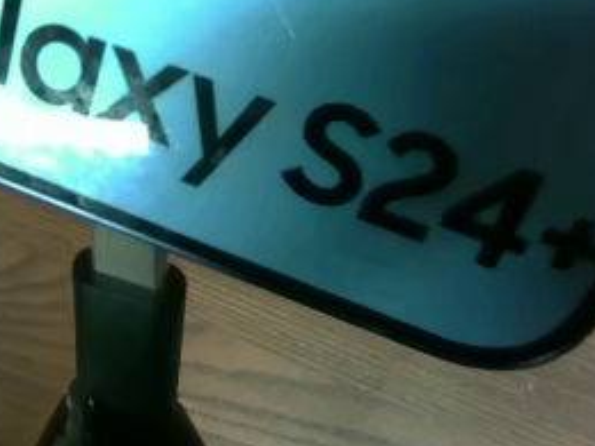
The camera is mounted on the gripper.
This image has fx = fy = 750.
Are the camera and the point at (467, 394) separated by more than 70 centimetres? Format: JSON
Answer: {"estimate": false}
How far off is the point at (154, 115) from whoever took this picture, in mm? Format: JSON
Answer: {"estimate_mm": 52}
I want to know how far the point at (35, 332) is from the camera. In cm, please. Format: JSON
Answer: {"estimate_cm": 41.5}
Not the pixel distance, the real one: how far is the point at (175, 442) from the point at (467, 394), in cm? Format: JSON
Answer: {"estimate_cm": 28.5}
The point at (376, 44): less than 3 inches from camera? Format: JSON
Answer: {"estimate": true}
